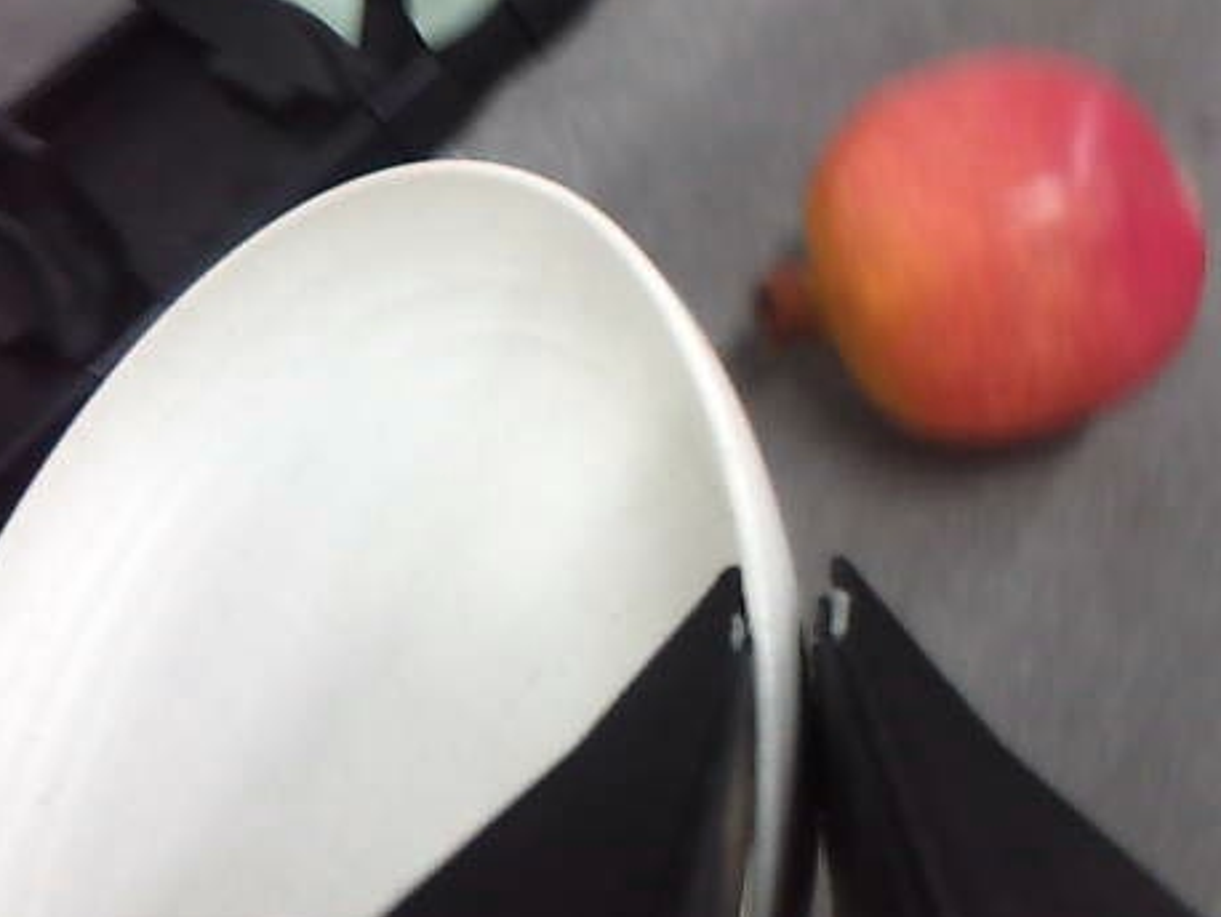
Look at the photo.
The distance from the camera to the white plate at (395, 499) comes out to 202 mm.
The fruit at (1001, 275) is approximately 76 mm in width.
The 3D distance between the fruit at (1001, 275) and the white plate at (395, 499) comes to 110 mm.
